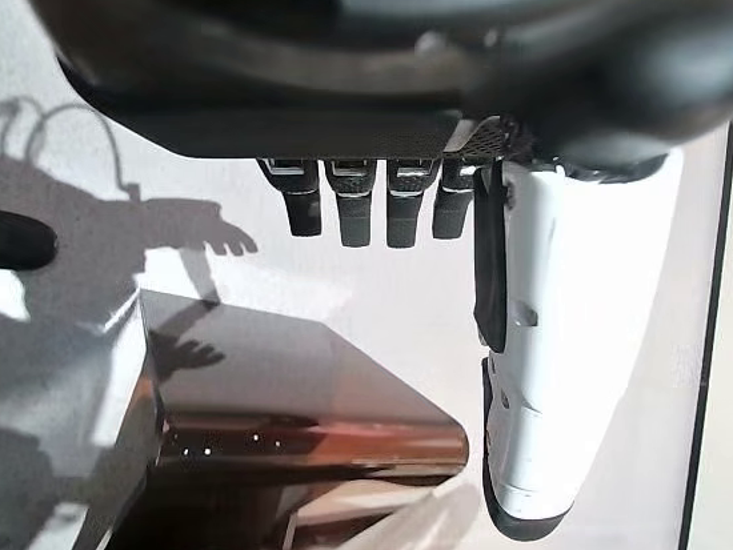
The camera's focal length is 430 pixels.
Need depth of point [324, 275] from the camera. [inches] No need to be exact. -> About 30 in
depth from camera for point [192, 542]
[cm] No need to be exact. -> About 31 cm
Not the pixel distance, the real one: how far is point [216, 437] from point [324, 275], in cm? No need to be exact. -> About 47 cm
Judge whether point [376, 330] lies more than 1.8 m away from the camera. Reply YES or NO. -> NO
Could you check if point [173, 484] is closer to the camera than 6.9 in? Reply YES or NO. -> NO
